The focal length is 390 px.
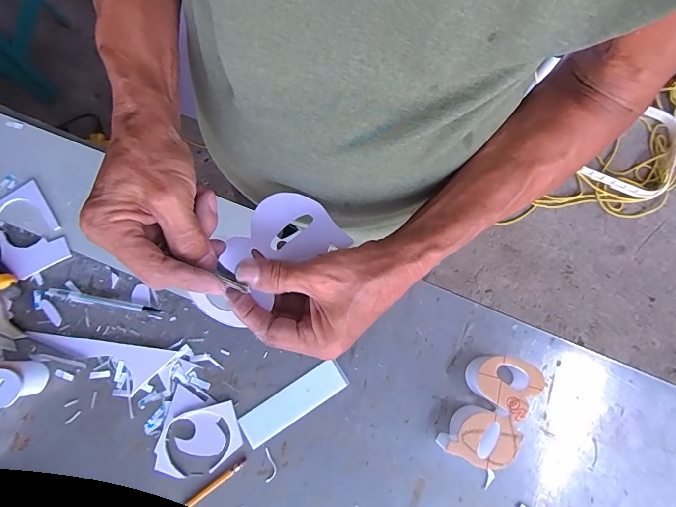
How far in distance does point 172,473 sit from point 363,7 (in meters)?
0.502

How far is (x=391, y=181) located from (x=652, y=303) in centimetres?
134.3

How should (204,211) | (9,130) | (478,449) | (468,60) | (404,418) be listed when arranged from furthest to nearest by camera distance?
(9,130) → (404,418) → (478,449) → (204,211) → (468,60)

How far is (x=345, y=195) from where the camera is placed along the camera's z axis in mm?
305

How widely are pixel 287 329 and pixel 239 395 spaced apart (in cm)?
24.2

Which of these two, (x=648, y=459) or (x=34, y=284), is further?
(x=34, y=284)

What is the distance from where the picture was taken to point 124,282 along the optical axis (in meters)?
0.508

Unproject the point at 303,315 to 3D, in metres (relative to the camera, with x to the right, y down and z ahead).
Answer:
(-0.028, 0.050, 0.315)

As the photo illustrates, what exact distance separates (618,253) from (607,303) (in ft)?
0.582

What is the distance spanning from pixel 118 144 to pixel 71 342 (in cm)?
35.4

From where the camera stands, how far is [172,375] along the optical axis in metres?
0.479

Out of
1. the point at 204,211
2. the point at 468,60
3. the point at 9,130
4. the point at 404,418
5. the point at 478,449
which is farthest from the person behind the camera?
the point at 9,130

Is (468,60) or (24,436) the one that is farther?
(24,436)

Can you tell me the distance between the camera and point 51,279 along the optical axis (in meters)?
0.511

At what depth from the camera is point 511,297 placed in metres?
1.249

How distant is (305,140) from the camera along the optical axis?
0.277 meters

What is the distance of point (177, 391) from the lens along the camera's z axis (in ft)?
1.559

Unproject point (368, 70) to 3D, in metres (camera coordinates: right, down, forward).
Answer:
(0.019, -0.116, 0.247)

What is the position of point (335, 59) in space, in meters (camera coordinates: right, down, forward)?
(-0.001, -0.120, 0.242)

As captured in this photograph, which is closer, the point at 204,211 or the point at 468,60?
the point at 468,60

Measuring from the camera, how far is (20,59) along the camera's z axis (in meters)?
1.273

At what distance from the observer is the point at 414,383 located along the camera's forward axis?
0.475 meters

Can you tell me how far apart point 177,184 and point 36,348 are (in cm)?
39.1
